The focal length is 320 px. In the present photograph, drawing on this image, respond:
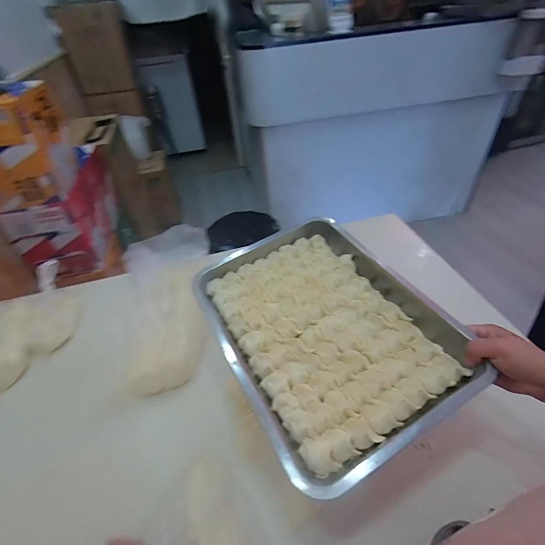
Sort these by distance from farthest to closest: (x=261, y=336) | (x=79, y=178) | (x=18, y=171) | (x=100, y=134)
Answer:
(x=100, y=134) > (x=79, y=178) > (x=18, y=171) > (x=261, y=336)

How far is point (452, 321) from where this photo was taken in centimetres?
43.2

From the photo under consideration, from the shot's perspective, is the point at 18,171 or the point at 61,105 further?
the point at 61,105

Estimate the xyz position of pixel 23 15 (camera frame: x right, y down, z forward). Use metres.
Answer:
(-1.273, -1.312, 1.615)

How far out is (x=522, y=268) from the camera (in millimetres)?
1695

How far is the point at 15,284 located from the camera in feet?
3.264

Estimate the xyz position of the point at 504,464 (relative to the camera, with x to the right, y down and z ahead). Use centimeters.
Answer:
(34.3, 28.2, 46.6)

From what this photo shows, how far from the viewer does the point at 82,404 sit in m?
0.590

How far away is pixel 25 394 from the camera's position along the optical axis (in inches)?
24.42

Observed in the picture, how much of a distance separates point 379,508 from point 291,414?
0.231 m

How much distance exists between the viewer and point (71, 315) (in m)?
0.736

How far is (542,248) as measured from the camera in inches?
66.23

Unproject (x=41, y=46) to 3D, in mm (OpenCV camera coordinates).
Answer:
(-1265, -1235, 1730)

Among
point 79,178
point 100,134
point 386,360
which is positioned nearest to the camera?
point 386,360

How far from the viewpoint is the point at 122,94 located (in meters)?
2.035

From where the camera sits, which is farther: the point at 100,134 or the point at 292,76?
the point at 292,76

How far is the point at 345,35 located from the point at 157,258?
127.0 cm

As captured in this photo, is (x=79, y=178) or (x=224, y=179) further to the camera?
(x=224, y=179)

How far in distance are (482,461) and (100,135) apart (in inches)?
66.93

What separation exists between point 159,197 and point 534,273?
7.194 feet

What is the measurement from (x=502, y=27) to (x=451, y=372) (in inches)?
72.30

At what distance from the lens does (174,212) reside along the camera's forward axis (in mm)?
2201

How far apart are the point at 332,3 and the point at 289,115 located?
640 millimetres
